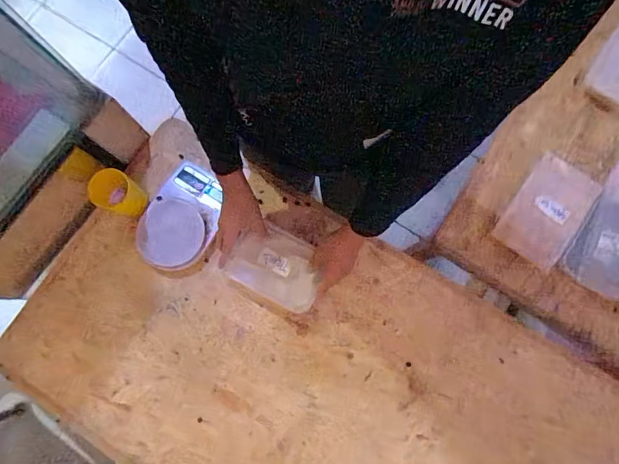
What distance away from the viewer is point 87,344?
0.699 m

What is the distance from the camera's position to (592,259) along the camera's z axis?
690 millimetres

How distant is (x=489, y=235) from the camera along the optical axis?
716mm

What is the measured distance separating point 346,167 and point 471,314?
1.234 ft

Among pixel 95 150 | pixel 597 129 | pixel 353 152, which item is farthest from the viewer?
pixel 597 129

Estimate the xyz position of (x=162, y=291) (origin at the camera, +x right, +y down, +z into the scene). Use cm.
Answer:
(-27.5, 11.1, 70.8)

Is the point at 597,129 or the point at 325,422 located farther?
the point at 597,129

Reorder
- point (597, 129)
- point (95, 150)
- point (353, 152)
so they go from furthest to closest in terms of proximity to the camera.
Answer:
1. point (597, 129)
2. point (95, 150)
3. point (353, 152)

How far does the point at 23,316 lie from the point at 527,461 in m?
0.942

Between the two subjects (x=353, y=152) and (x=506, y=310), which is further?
(x=506, y=310)

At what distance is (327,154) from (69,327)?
0.573 m

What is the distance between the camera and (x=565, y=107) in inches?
31.07

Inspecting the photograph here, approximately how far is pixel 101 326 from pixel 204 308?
194 millimetres

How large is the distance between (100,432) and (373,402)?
49.1cm

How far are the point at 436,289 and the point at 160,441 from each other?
56.9 cm

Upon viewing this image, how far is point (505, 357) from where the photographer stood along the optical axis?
0.691 m

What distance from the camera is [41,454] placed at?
119.1cm

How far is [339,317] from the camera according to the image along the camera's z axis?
0.707 metres

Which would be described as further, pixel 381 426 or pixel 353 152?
pixel 381 426

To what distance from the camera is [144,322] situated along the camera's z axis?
0.700m

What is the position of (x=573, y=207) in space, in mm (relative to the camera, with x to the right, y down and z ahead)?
(494, -47, 707)

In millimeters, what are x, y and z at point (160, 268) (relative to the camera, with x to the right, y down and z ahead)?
(-269, 65, 683)

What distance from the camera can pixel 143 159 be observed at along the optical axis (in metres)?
0.764
